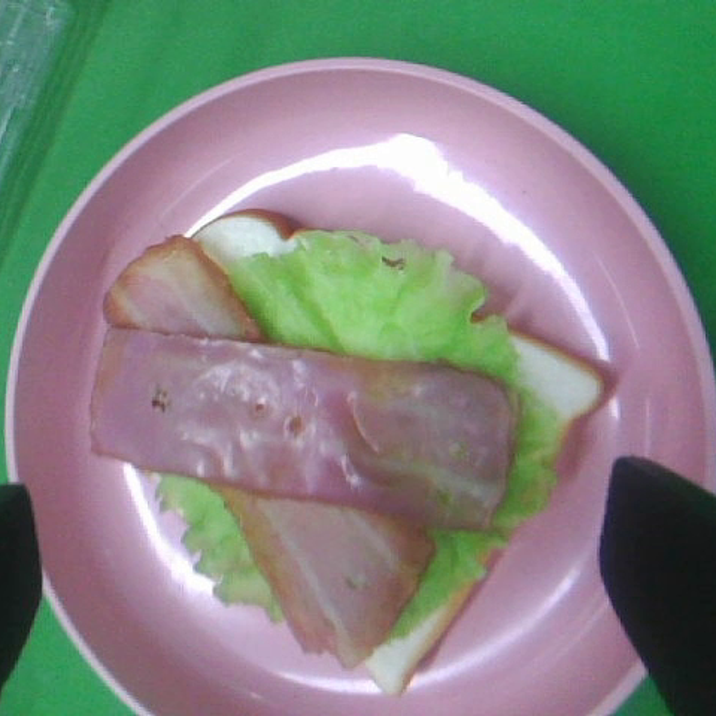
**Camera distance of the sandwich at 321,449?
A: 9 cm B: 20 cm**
B

